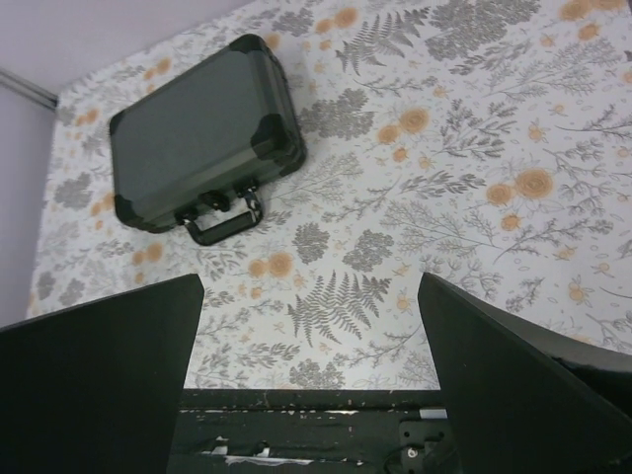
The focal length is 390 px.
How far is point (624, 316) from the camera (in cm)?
40.7
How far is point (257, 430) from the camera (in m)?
0.543
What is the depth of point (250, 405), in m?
0.558
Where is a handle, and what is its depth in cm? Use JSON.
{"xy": [207, 237], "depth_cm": 63.0}
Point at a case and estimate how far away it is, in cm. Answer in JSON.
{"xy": [213, 135], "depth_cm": 56.9}
